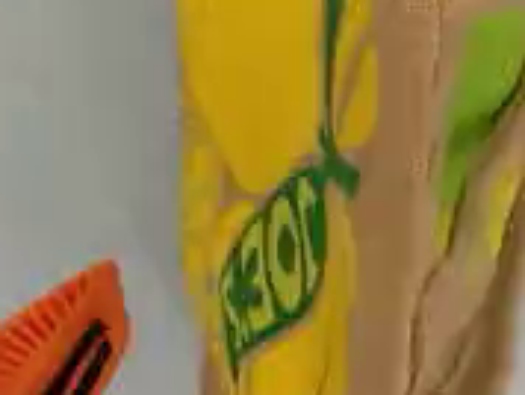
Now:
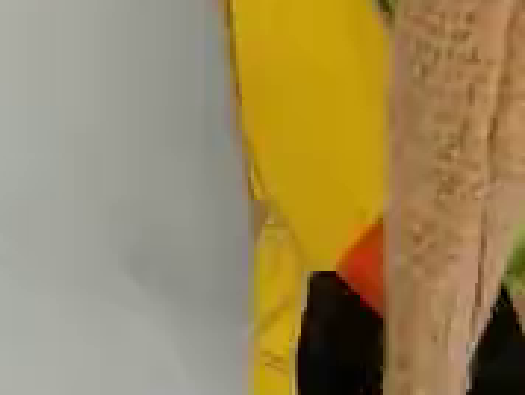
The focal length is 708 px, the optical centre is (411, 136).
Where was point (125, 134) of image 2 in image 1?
[106, 112]
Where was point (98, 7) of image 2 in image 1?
out of view
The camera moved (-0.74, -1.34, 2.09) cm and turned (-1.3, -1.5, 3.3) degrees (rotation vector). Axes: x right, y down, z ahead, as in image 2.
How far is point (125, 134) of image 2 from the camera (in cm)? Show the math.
Match in image 1: (106, 112)
Lens distortion: small
Corrected for the turn = (106, 112) rotated by (1.3, 1.5, -3.3) degrees = (126, 113)
Shift in y = 113 - 134 = -21 px
Pixels from centre = 113 - 136 = -23 px
Depth = (focal length * move down - pixels from centre * move ahead) / shift = (708 * (-1.34) - (-23) * 2.09) / (-21) = (-948.72 - (-48.07)) / (-21) = -900.65 / (-21) = 42.9 cm
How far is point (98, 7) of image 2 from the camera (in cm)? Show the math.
Match in image 1: out of view, so can't triangulate
Estimated depth ≈ 39.9 cm
